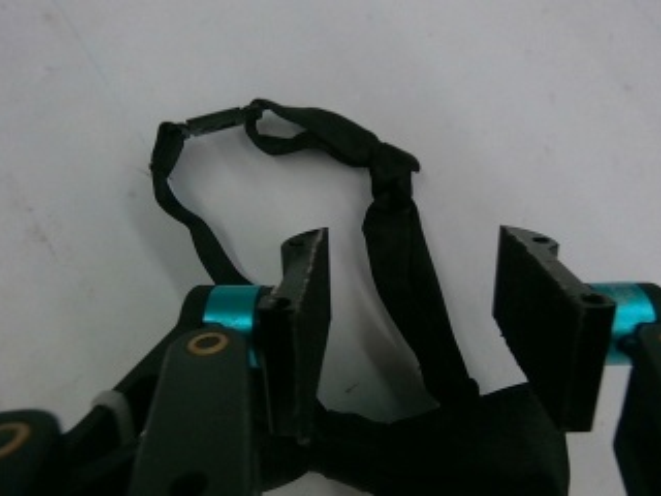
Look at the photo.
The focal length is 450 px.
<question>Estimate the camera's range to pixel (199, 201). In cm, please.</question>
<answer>approx. 14 cm</answer>
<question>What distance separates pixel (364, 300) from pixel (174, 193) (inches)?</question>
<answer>approx. 3 in</answer>
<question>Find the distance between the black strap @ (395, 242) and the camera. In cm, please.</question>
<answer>approx. 13 cm</answer>
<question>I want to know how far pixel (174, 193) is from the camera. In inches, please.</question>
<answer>approx. 6 in</answer>
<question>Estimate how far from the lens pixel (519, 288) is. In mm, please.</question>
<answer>approx. 88 mm</answer>
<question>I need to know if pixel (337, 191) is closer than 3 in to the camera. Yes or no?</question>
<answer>no</answer>
